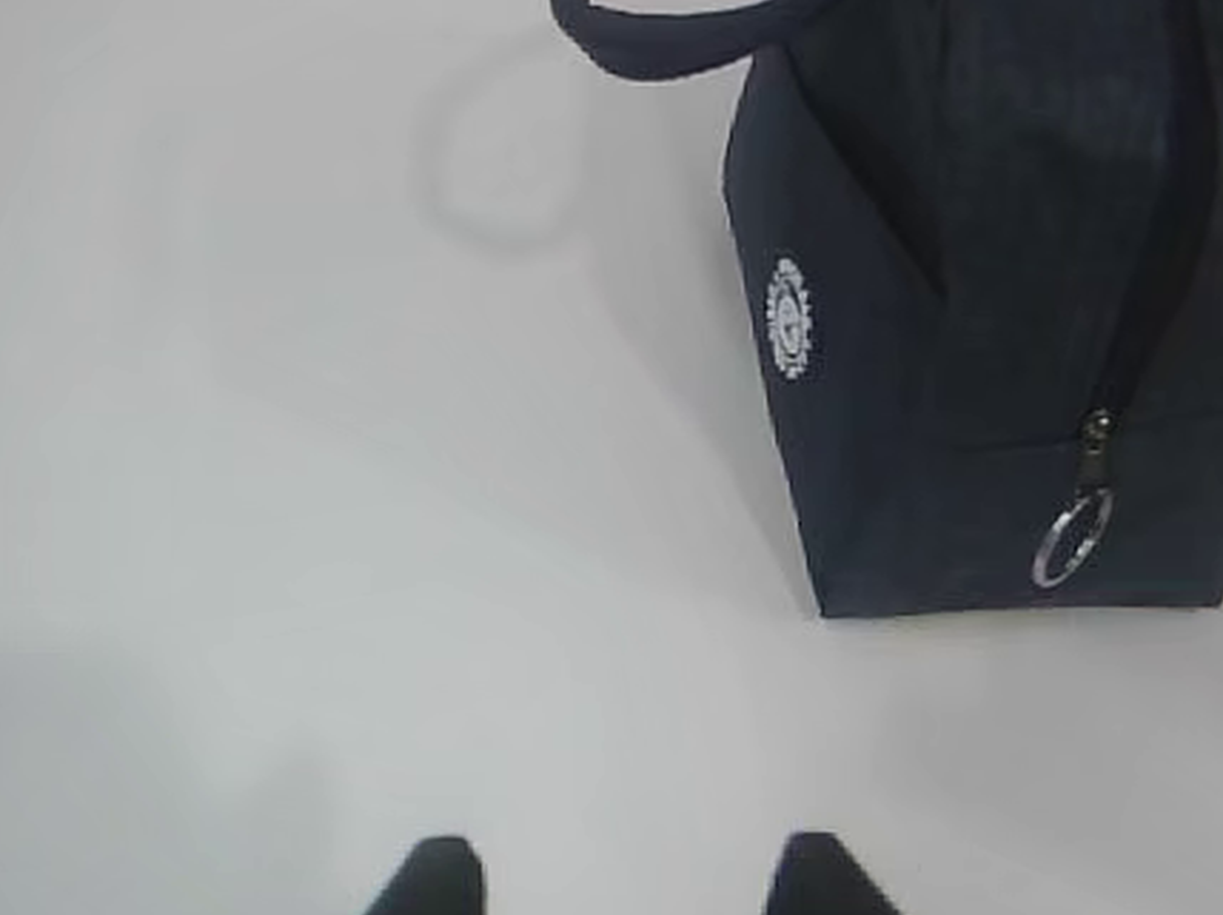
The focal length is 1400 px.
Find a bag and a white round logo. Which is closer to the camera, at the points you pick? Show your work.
Bag: at (1059, 178), depth ~ 29.6 cm
White round logo: at (785, 306), depth ~ 40.3 cm
Comparison: 29.6 < 40.3
Closer to the camera: bag
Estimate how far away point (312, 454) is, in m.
0.470
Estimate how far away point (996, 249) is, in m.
0.308
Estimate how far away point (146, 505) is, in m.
0.460
